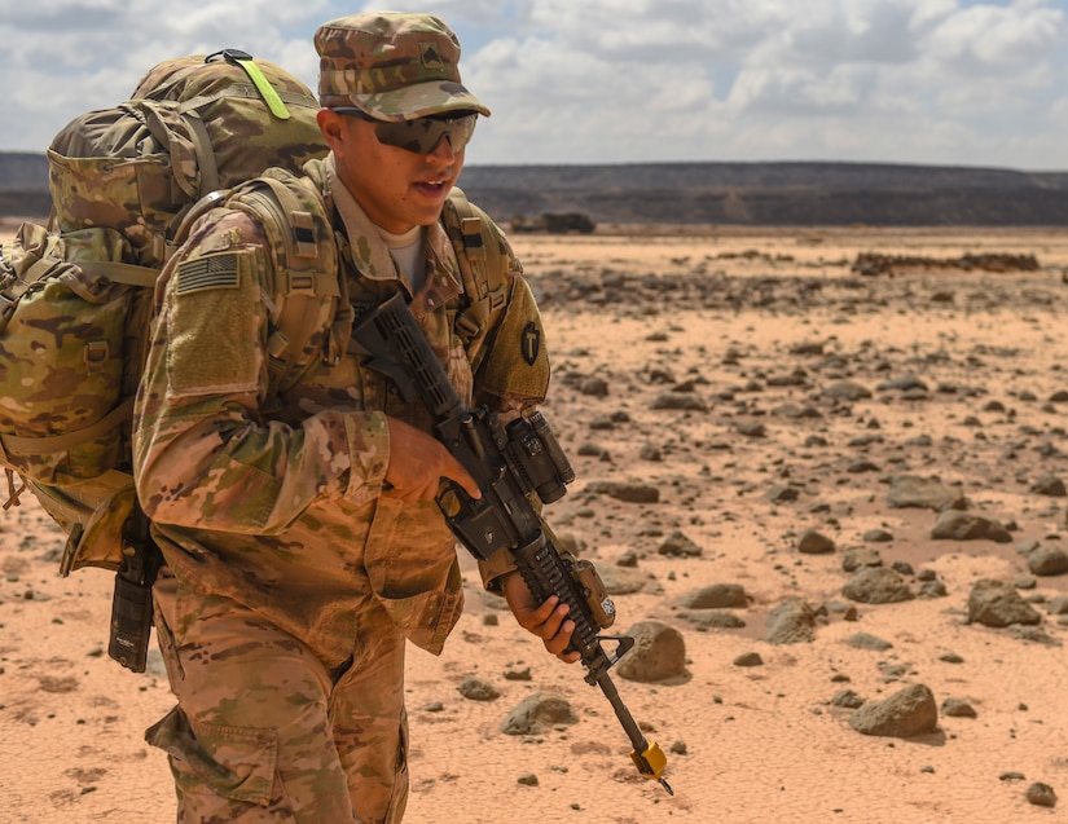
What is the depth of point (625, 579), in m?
6.035
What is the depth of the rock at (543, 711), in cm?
457.6
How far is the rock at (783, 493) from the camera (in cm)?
758.6
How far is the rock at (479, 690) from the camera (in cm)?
480.1
